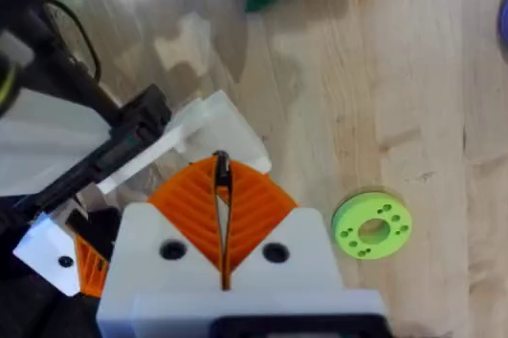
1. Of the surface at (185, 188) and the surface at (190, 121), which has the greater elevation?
The surface at (185, 188)
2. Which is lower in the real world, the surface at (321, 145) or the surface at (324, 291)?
The surface at (321, 145)
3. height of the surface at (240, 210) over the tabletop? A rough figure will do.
28 centimeters
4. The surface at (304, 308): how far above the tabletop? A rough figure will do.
32 centimeters
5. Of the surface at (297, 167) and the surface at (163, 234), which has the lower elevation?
The surface at (297, 167)
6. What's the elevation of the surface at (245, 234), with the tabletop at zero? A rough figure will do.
29 centimeters
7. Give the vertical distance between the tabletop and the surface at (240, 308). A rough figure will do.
32 centimeters
